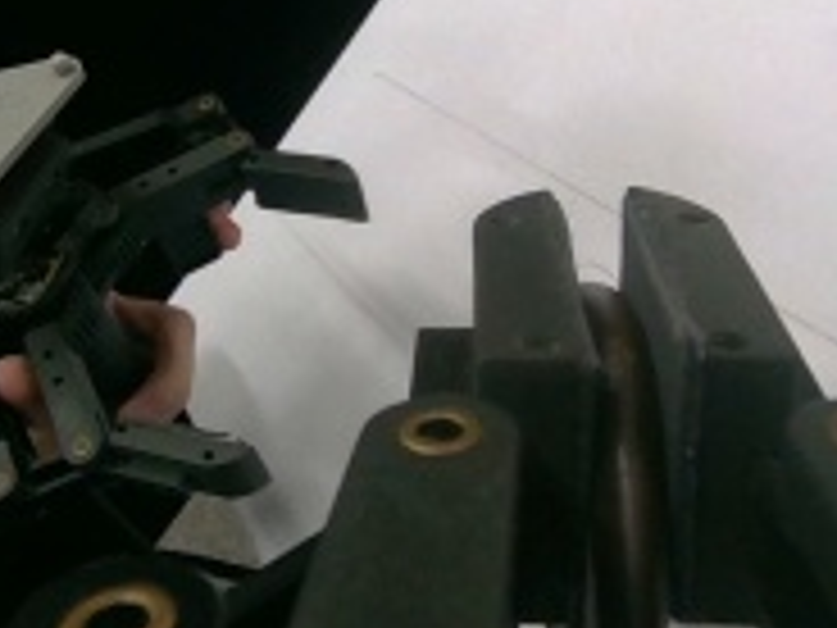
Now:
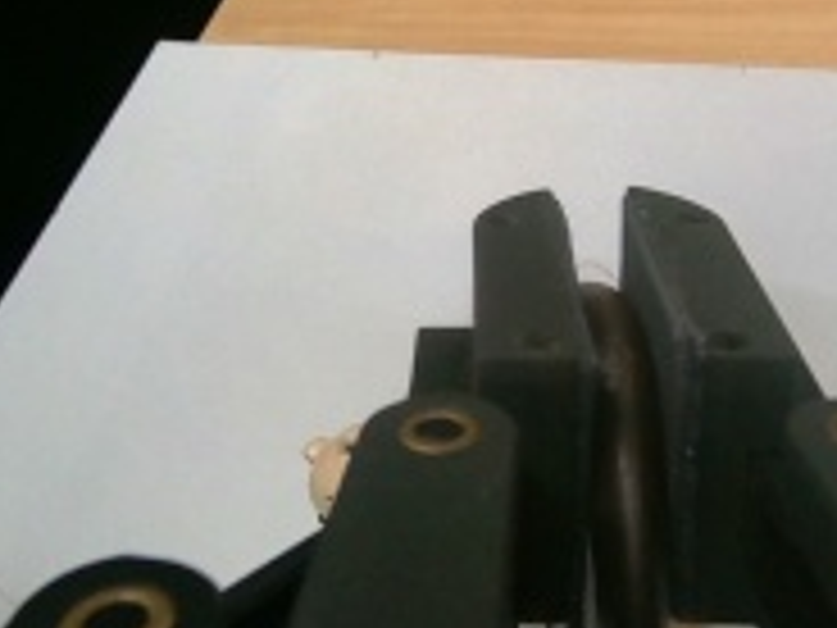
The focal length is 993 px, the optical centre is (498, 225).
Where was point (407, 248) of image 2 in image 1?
out of view
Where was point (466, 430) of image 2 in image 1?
on the gripper
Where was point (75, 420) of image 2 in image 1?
out of view
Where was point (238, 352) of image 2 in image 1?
out of view
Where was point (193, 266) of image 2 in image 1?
out of view
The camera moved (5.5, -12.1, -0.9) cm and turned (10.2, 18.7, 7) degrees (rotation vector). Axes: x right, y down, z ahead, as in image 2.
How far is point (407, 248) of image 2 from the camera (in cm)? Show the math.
Same point in image 1: out of view, so can't triangulate
Estimated depth ≈ 41.0 cm
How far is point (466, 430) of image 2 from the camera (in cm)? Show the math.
Same point in image 1: it moves with the camera, so can't triangulate
Estimated depth ≈ 7.2 cm
